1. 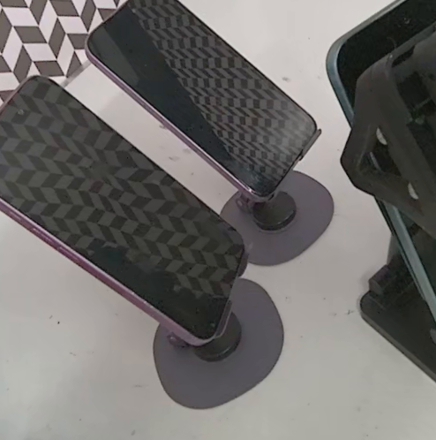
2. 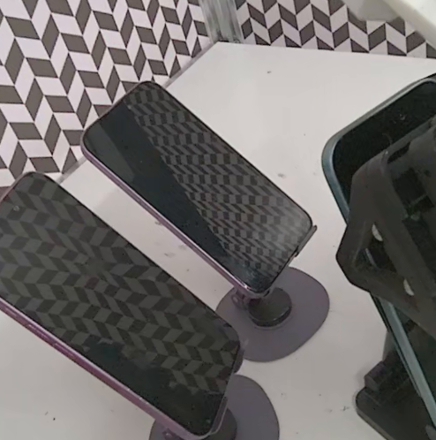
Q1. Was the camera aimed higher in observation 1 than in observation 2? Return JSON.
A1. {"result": "no"}

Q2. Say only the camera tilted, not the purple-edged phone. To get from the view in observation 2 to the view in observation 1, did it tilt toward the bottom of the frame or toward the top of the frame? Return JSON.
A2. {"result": "toward the bottom of the frame"}

